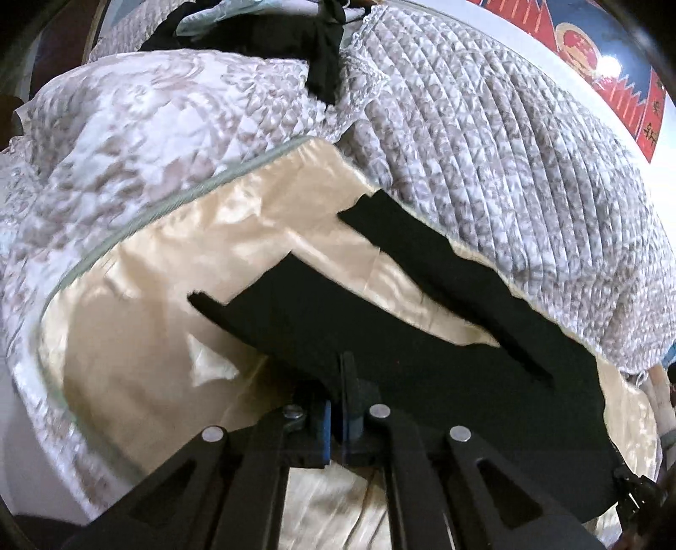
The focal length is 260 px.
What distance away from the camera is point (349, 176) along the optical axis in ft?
1.236

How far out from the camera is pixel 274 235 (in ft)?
0.755

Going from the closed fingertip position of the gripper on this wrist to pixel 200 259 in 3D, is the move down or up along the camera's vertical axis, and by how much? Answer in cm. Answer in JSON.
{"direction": "up", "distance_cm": 5.9}

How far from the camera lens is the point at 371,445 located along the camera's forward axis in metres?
0.067

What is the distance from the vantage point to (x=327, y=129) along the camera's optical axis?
0.388 metres

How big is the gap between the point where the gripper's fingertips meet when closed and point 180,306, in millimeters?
106

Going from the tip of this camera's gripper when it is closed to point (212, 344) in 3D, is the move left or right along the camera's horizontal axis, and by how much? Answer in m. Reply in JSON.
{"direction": "left", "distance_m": 0.074}

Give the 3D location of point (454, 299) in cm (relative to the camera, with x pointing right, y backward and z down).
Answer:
(13.2, -26.3, 1.0)

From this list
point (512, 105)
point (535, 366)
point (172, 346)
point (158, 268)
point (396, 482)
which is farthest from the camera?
point (512, 105)

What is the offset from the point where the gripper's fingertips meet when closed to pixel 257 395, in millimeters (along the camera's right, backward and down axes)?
(-43, -5, 25)

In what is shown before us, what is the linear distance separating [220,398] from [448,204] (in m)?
0.458

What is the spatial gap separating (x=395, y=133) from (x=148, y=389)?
47.8cm

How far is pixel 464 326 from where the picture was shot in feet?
0.879

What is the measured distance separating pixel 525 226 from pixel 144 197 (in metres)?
0.584

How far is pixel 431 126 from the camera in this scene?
372mm

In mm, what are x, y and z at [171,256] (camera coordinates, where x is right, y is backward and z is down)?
(-123, -168, -26)

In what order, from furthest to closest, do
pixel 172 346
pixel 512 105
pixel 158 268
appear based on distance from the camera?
pixel 512 105, pixel 158 268, pixel 172 346

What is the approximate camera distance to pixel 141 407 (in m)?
0.099

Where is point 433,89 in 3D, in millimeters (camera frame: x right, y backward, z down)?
(182, -341, -366)

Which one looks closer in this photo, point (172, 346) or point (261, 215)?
point (172, 346)

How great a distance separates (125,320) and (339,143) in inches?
16.98

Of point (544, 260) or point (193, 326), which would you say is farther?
point (544, 260)

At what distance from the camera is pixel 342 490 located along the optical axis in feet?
0.378

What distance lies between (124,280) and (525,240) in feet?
1.941

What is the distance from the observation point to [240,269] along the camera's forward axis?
0.626 ft

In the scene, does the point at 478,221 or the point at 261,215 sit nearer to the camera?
the point at 261,215
